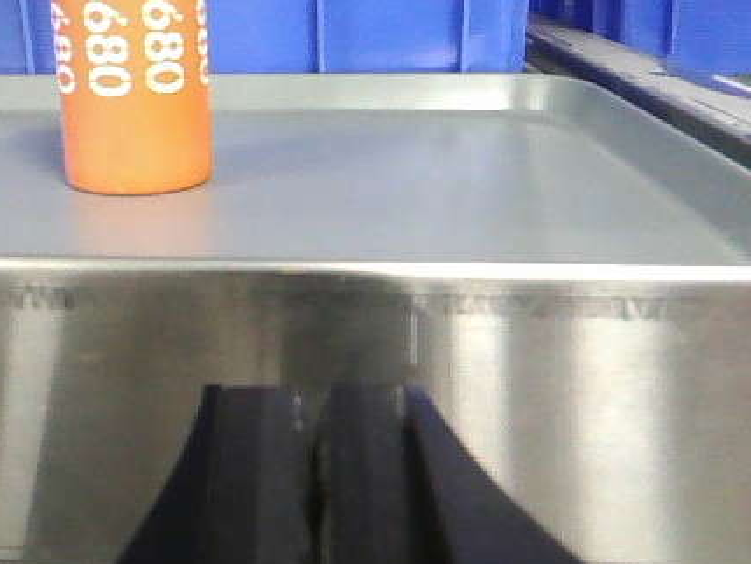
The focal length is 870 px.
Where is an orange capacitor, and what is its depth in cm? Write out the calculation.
Location: (126, 51)
Edges: (54, 55), (206, 49)
Size in pixels = sqrt((206 - 54)^2 + (55 - 49)^2) = 152 px
Physical size ≈ 4.4 cm
Distance = focal length * physical size / size in pixels = 870 * 4.4 / 152 = 25.2 cm
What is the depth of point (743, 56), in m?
0.523
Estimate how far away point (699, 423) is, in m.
0.175
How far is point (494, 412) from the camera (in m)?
0.180
